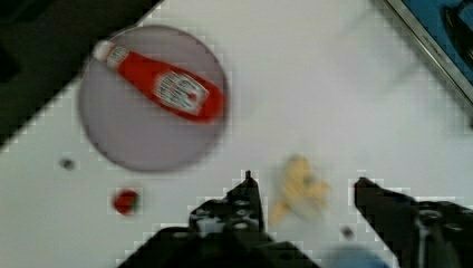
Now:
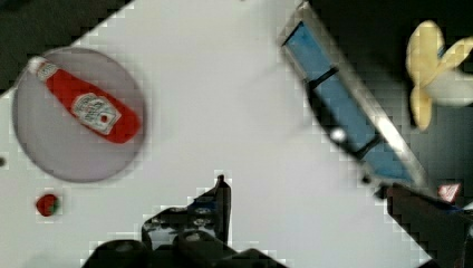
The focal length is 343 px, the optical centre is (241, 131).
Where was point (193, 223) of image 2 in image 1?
on the gripper
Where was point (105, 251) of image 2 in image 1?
on the gripper
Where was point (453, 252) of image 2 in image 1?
on the gripper
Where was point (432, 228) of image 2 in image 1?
on the gripper
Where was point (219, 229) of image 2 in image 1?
on the gripper
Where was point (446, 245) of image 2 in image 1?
on the gripper
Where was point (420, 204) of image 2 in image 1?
on the gripper
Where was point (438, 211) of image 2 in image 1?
on the gripper
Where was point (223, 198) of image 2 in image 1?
on the gripper
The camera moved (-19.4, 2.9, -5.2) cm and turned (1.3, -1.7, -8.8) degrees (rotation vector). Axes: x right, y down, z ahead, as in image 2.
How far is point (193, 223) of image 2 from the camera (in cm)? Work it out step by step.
Match in image 1: it moves with the camera, so can't triangulate
Depth by eye ≈ 12.0 cm
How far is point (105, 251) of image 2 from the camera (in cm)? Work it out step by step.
Match in image 1: it moves with the camera, so can't triangulate
Depth by eye ≈ 9.6 cm
